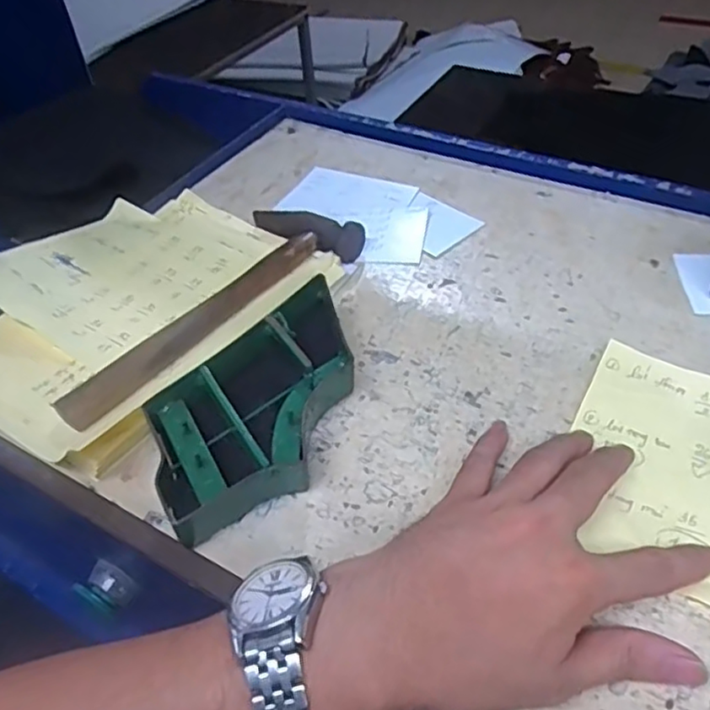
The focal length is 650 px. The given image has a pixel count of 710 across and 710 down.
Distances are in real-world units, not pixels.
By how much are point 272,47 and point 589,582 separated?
7.905 ft

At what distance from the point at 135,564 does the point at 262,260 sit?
224mm

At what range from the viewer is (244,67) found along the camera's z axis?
2.235 m

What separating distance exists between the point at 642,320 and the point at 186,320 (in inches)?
12.04

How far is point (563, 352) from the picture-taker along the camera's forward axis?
1.390ft

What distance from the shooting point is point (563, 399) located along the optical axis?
0.395 m

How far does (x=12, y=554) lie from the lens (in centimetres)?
56.0

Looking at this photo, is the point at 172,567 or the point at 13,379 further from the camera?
the point at 13,379

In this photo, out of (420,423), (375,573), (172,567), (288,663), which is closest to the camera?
(288,663)

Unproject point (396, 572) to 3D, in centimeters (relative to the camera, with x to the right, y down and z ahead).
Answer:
(1.7, 8.8, 26.5)

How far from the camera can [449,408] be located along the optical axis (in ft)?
1.295

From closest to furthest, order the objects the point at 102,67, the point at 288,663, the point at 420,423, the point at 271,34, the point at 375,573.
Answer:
1. the point at 288,663
2. the point at 375,573
3. the point at 420,423
4. the point at 102,67
5. the point at 271,34

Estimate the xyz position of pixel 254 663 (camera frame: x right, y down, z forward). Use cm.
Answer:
(-3.8, 11.5, 24.2)

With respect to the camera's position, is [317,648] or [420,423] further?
[420,423]

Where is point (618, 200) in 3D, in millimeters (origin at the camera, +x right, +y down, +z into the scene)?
(219, -129, 541)

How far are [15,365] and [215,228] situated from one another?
18.9cm

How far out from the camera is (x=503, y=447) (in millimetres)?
363

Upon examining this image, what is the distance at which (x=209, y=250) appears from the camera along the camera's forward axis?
1.667 feet

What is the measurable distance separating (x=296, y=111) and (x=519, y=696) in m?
0.598

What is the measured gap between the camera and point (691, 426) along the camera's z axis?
37.3 cm

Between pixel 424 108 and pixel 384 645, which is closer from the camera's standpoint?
pixel 384 645

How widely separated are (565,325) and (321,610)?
27.1 cm

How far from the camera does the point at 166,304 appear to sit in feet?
1.535
